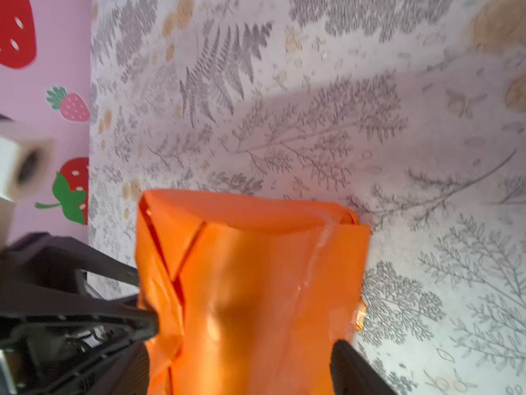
Query: State the gripper-frame displacement from the fingertips to the grey floral covering seen at x=421, y=106. Report lengths in cm.
Result: 11.8 right, 7.1 up, 11.9 forward
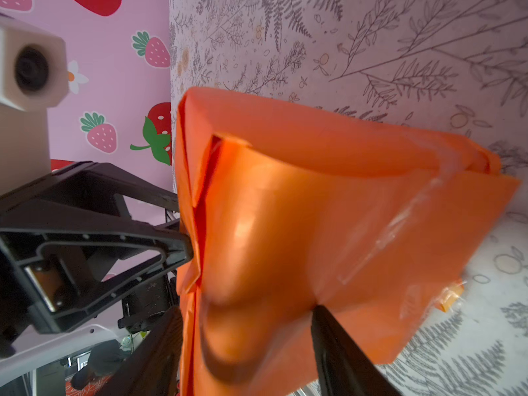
Query: State the gripper-frame displacement from the fingertips to the grey floral covering seen at x=456, y=66. Report lengths in cm.
Result: 11.4 right, 9.2 up, 7.6 forward
